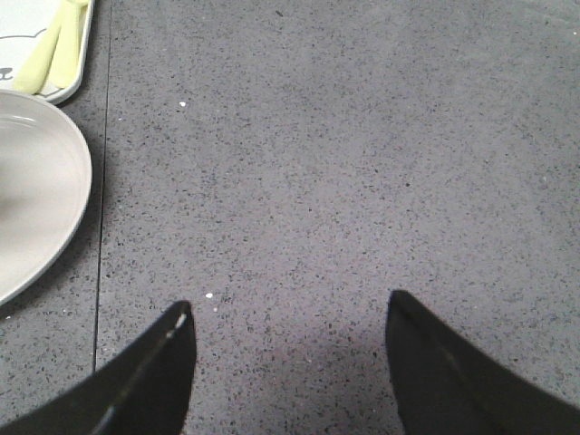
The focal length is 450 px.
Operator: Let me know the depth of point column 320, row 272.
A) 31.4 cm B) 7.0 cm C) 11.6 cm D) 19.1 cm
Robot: A
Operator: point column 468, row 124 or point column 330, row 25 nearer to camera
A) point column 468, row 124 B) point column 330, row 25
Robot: A
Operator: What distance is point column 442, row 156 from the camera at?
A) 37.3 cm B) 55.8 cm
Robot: A
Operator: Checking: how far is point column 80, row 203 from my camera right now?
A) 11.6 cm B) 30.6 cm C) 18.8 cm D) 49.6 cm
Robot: B
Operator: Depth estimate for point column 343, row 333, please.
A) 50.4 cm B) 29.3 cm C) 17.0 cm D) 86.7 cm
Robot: B
